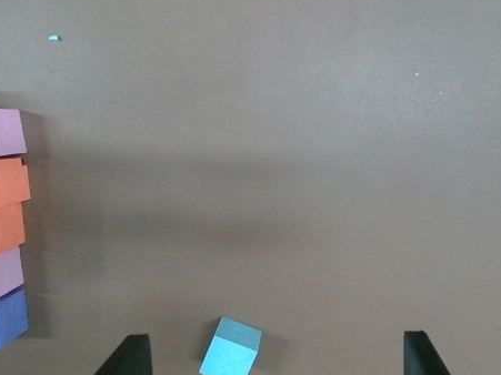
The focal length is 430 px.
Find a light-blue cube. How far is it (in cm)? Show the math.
Pixel: (233, 346)
Edges: (210, 344), (253, 361)
Span in the image = √((253 − 210)² + (361 − 344)²) = 46 px
Real span ≈ 6.1 cm
Depth = focal length × real span ÷ span in the image = 430 × 6.1 ÷ 46 = 57.0 cm
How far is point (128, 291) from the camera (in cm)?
61.2
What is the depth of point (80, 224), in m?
0.599
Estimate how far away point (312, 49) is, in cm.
56.5
